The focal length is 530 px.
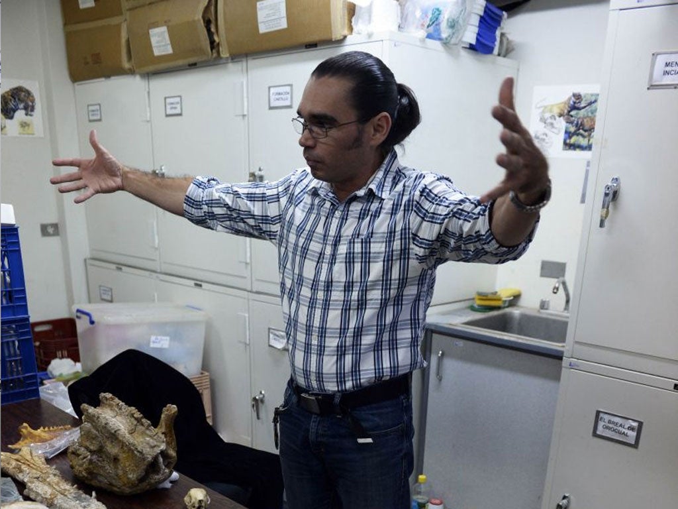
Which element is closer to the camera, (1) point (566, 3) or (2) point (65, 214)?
(1) point (566, 3)

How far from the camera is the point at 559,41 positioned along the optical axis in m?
2.29

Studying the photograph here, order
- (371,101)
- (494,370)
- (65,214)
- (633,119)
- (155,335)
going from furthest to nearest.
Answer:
(65,214) > (155,335) > (494,370) > (633,119) > (371,101)

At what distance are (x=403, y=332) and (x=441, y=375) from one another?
0.97 metres

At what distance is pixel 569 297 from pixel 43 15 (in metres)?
3.23

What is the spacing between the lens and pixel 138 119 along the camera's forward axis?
2.82 meters

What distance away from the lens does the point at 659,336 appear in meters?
1.55

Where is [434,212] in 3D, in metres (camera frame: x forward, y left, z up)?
(1.12, -0.20, 0.09)

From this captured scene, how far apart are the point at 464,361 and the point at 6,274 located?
5.29 ft

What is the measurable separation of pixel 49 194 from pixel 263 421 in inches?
79.8

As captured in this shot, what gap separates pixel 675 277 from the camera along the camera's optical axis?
4.97ft

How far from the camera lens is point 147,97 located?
9.01ft

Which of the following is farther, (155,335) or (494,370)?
(155,335)

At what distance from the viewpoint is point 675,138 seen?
149 centimetres

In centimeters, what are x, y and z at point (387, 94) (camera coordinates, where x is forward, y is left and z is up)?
(123, -11, 37)

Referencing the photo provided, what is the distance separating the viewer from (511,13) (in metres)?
2.42

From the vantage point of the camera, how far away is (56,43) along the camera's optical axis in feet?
10.2

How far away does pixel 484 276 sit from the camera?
2.50 m

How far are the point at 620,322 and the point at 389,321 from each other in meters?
0.84

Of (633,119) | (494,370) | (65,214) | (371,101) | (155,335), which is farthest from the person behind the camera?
(65,214)

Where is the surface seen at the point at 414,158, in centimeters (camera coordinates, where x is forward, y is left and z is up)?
(203, -29, 37)

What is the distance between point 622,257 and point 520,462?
89 centimetres

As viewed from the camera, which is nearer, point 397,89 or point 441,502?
point 397,89
